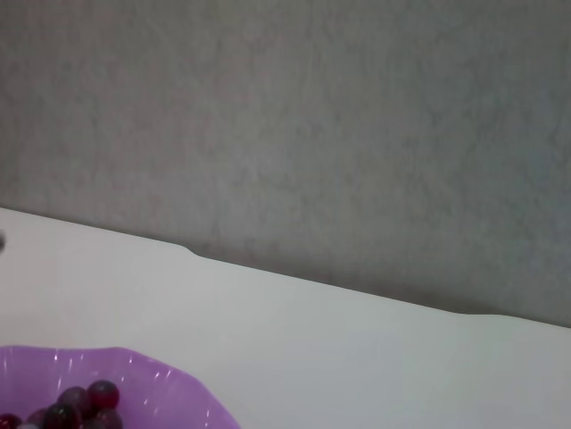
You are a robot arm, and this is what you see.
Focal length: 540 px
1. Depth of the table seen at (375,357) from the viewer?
451 millimeters.
